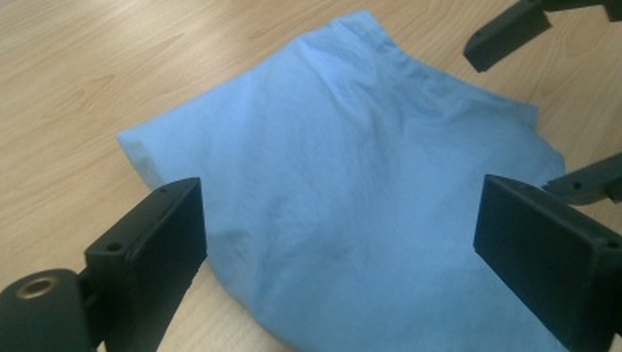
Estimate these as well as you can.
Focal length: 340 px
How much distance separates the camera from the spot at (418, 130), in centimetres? Approximately 22.5 centimetres.
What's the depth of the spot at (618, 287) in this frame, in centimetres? About 6.2 centimetres.
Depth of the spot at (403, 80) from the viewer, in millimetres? 236 millimetres, roughly.
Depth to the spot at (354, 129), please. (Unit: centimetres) Roughly 20.7 centimetres from the viewpoint.
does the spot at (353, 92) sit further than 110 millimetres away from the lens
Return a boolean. true
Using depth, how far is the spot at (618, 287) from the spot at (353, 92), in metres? Straight line: 0.177 metres.
